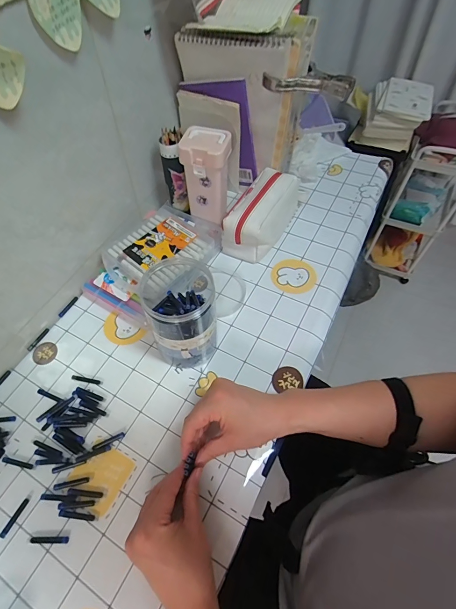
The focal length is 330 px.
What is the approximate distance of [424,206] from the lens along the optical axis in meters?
1.44

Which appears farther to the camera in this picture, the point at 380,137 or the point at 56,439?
the point at 380,137

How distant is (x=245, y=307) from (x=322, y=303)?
0.13 meters

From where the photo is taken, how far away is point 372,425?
407mm

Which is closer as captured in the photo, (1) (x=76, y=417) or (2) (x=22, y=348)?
(1) (x=76, y=417)

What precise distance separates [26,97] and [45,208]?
139mm

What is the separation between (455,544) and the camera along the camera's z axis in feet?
0.90

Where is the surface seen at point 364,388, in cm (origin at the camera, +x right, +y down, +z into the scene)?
(17.0, 10.8, 43.8)

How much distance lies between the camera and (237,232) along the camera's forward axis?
601 mm

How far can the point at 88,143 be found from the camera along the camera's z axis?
1.609 feet

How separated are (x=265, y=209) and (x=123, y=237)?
10.52 inches

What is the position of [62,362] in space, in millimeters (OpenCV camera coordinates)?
(-276, 96, 512)

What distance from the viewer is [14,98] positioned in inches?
13.42

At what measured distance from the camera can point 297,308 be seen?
0.58 metres

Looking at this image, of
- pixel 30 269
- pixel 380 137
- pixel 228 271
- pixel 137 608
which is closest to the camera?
pixel 137 608

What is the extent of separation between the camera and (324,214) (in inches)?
28.95

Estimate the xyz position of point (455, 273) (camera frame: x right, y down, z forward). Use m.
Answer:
(1.049, -0.142, 1.673)

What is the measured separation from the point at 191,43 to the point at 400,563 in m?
0.75

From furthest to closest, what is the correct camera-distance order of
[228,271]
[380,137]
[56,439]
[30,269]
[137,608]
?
[380,137] → [228,271] → [30,269] → [56,439] → [137,608]

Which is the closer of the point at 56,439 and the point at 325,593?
the point at 325,593

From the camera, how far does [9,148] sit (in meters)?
0.37

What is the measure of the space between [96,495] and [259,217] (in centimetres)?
49.9

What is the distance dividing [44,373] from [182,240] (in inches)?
12.96
